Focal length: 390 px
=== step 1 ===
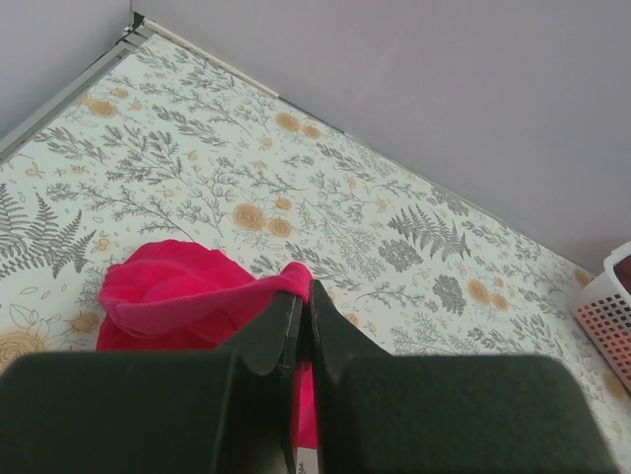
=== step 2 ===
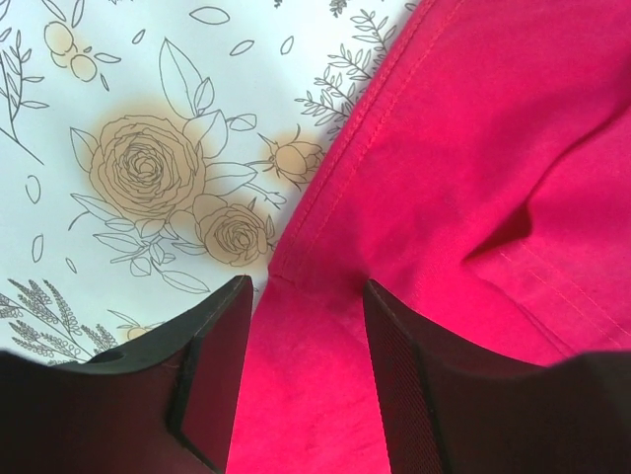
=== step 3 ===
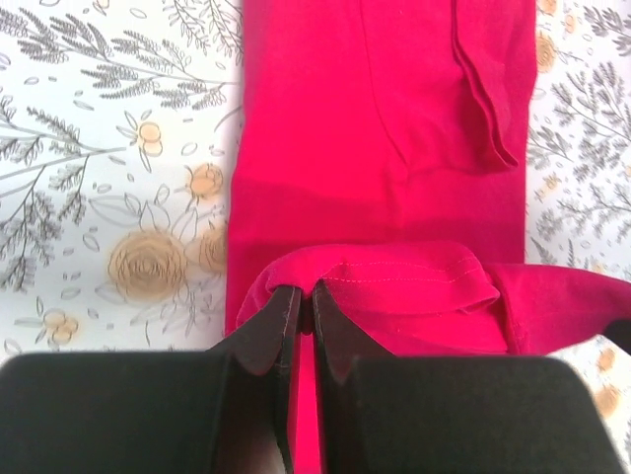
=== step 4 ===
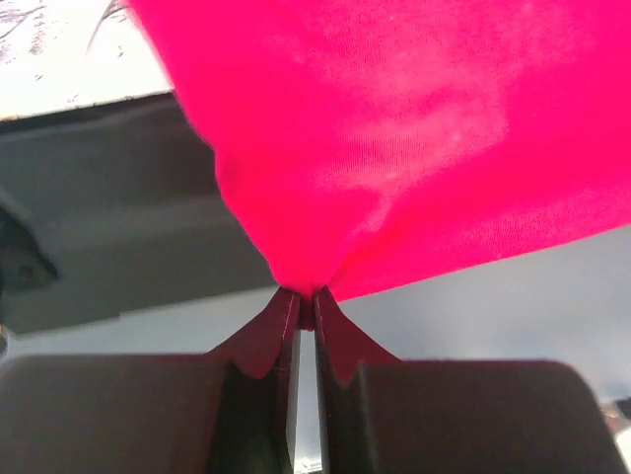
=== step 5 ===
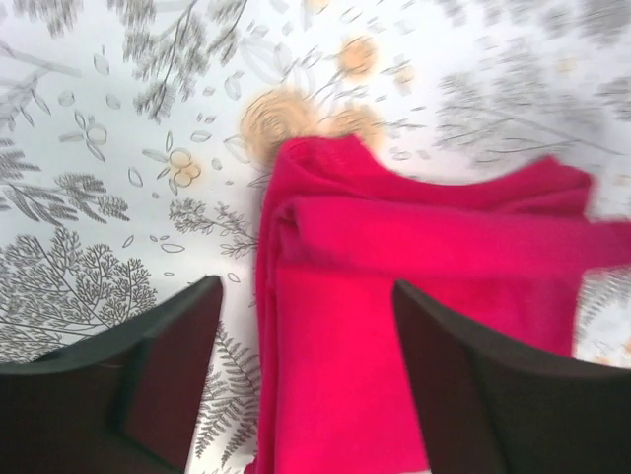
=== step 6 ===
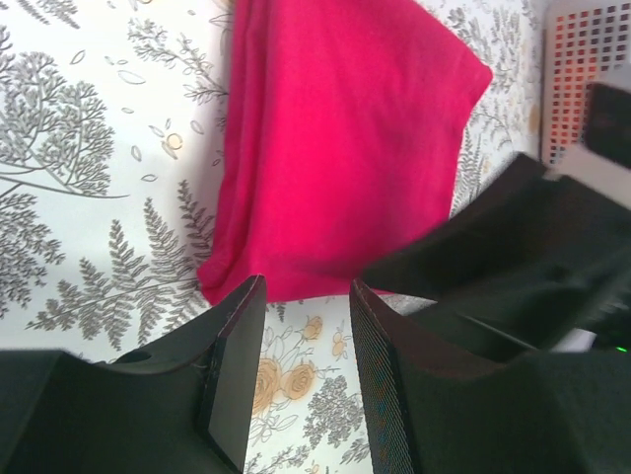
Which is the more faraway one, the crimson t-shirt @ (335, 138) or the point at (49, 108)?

crimson t-shirt @ (335, 138)

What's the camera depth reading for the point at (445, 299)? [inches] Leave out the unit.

7.1

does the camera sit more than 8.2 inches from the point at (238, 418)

No.

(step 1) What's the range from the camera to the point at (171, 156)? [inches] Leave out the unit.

18.6

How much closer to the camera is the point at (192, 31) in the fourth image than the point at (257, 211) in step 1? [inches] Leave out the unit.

14.1

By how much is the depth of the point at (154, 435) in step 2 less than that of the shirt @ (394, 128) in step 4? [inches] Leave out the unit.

3.2

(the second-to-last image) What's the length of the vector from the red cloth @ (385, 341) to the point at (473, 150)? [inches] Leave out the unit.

5.1

